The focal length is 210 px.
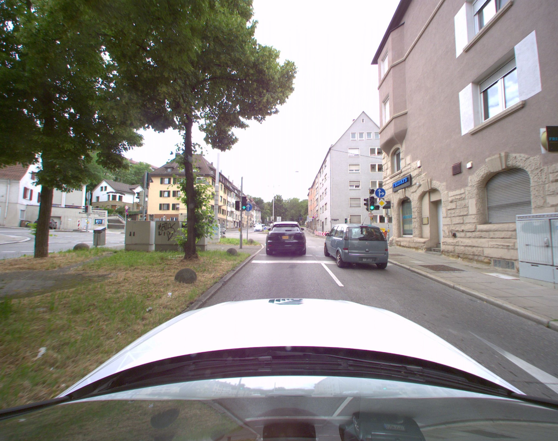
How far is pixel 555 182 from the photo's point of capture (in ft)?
17.4

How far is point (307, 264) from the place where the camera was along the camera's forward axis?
7.71 meters

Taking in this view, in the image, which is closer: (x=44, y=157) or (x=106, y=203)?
(x=44, y=157)

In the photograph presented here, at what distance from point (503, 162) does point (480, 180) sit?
96 cm

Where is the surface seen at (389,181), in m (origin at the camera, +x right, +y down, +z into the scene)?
(7.19, -2.51, 14.07)

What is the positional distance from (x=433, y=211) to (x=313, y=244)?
312 inches

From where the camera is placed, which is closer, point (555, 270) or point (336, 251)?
point (555, 270)

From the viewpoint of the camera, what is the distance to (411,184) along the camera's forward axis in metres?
11.5

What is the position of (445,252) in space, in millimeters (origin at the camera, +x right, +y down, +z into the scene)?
(6960, 1405, 8921)

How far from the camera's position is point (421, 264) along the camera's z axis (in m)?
7.61

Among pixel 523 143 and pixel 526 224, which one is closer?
pixel 526 224

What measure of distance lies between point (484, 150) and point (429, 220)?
390 cm

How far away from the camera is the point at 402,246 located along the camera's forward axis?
12464mm

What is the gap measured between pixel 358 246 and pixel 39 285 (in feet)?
25.9

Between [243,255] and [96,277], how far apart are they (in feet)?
16.1

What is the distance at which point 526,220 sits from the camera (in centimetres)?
535

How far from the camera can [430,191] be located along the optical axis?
1037 centimetres

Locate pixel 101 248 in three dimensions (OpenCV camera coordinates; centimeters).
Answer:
(-803, 129, 926)

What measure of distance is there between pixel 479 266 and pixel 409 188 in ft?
19.0

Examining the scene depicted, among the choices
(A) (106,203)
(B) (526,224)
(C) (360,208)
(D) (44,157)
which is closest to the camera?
(B) (526,224)

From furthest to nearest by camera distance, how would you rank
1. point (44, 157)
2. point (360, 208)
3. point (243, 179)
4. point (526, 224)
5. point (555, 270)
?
1. point (360, 208)
2. point (243, 179)
3. point (44, 157)
4. point (526, 224)
5. point (555, 270)

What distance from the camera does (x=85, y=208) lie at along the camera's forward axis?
23849 mm

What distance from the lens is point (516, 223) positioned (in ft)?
18.3
